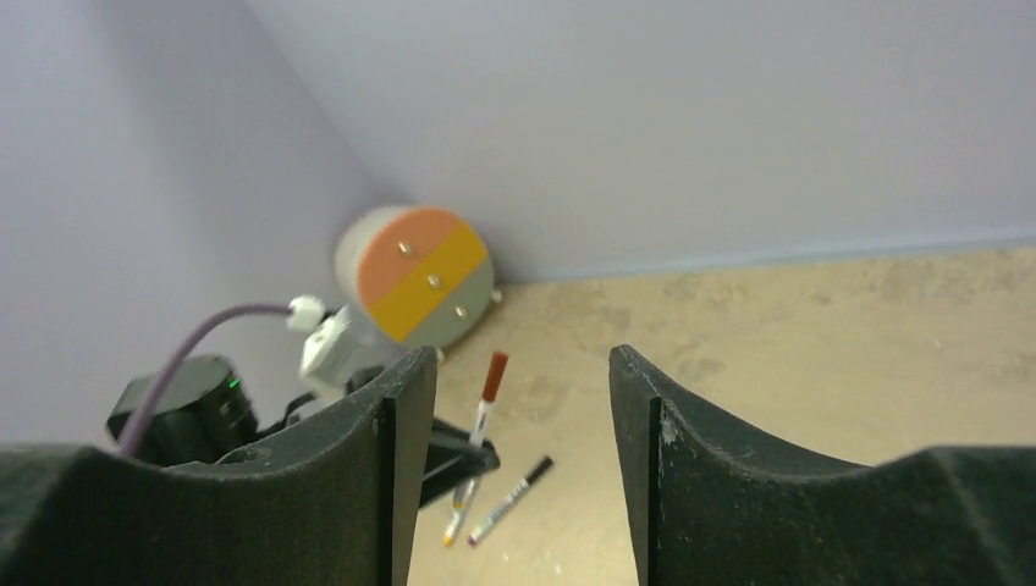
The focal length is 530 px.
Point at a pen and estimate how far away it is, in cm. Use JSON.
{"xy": [519, 491], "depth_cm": 66.0}
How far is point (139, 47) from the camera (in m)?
0.736
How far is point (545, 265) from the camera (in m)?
0.980
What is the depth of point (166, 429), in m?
0.295
